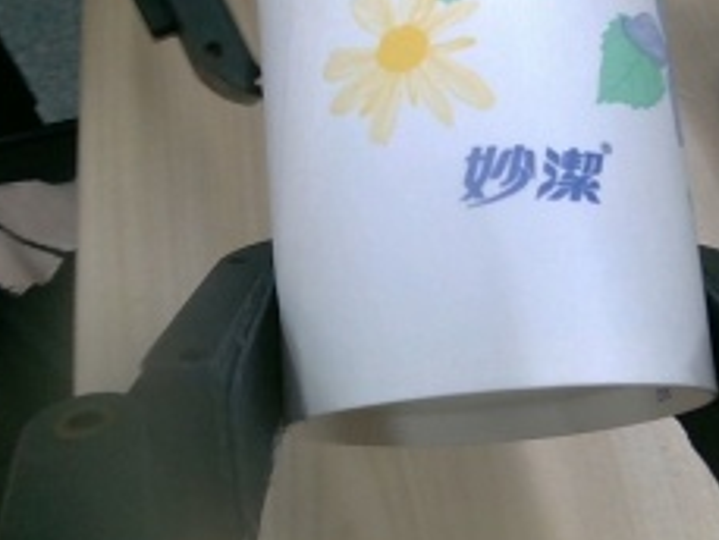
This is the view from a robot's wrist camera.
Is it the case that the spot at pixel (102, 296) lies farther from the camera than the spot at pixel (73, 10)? No.
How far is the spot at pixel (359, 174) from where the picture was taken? Approximately 2.6 in.
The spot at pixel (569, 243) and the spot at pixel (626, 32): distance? Approximately 0.9 in.
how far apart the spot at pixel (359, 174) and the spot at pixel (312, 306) Approximately 0.6 in.
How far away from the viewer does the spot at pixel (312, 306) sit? Approximately 2.7 in.
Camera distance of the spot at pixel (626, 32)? Approximately 2.6 in.
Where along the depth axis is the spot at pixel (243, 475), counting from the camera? Approximately 2.7 in.
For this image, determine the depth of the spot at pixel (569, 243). Approximately 2.4 in.
